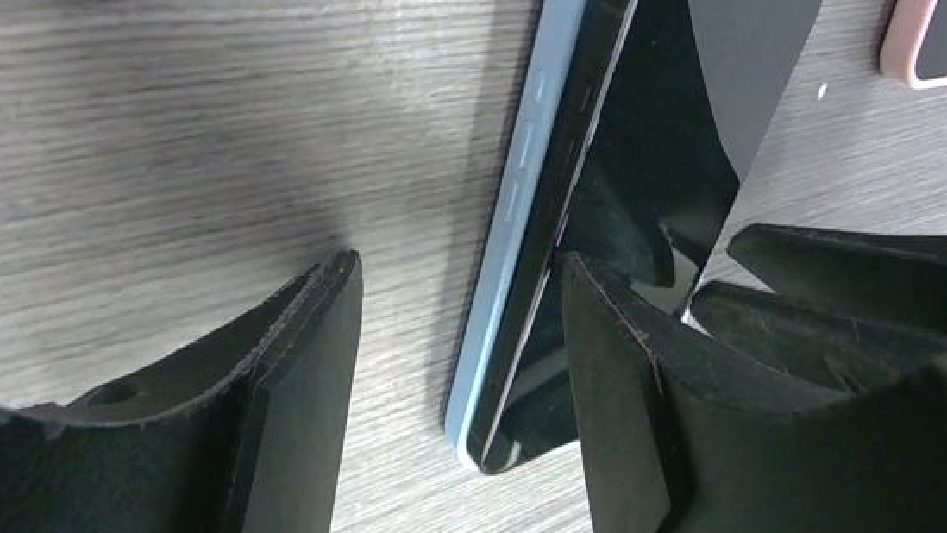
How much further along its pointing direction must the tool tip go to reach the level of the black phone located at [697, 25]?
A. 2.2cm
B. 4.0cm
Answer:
B
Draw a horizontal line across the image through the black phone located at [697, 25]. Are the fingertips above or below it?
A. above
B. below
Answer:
B
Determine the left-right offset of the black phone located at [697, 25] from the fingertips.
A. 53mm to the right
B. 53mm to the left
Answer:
A
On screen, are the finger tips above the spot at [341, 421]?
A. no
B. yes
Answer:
B
